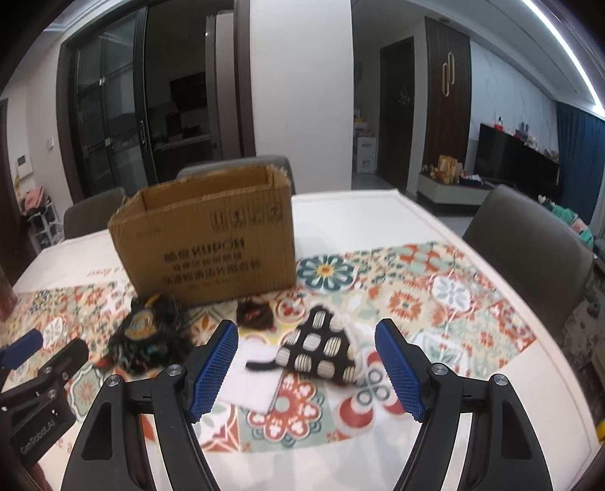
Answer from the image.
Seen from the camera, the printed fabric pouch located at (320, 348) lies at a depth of 21 centimeters.
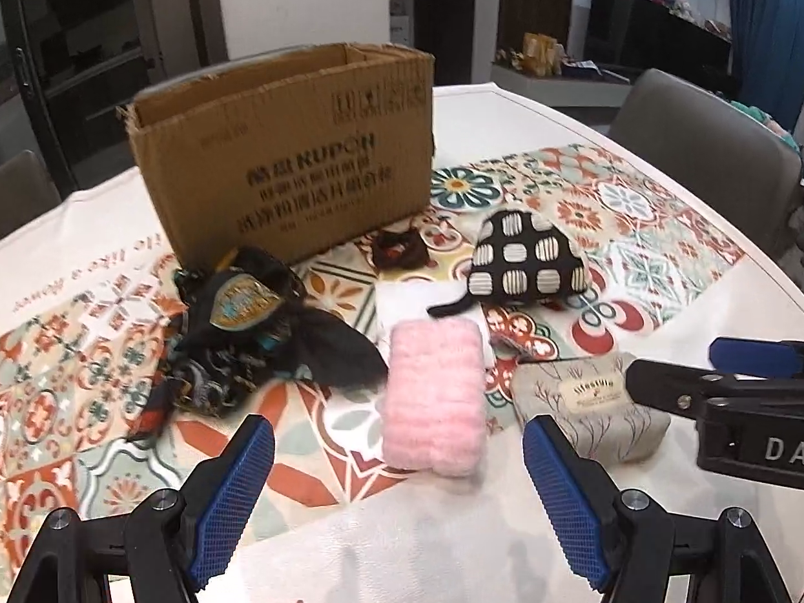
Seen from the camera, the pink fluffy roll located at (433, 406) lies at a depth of 19 centimeters.
